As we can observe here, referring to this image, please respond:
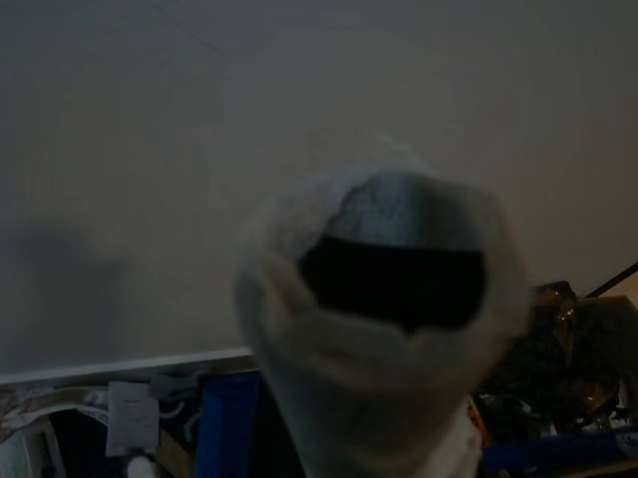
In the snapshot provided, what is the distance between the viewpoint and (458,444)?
0.107 meters

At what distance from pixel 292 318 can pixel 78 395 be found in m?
0.691

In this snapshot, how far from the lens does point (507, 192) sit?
1.418ft

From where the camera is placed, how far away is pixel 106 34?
237 mm

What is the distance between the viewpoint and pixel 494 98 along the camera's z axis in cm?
32.5

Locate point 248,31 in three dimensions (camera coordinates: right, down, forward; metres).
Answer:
(-0.047, -0.127, 0.249)

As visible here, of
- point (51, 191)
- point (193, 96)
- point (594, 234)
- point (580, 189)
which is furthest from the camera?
point (594, 234)

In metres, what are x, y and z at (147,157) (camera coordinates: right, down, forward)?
(-0.138, -0.062, 0.315)

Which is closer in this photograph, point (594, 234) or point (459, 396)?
point (459, 396)

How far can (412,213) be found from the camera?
0.330 ft

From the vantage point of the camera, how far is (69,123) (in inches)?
11.00

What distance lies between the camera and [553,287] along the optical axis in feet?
2.182

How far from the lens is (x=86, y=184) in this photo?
0.326m

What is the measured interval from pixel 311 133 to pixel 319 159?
0.030 meters

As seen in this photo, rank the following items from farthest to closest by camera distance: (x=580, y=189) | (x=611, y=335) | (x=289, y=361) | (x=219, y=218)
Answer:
1. (x=611, y=335)
2. (x=580, y=189)
3. (x=219, y=218)
4. (x=289, y=361)

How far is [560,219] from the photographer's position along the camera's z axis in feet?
1.632

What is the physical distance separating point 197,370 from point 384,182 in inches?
26.32

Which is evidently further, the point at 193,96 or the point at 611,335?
the point at 611,335

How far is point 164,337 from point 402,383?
0.569 m

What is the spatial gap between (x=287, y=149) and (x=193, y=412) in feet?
1.743

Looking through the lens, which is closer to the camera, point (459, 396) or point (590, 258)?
point (459, 396)

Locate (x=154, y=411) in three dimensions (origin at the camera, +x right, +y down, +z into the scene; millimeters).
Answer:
(-277, 283, 653)

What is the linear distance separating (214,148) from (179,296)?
24.0 centimetres
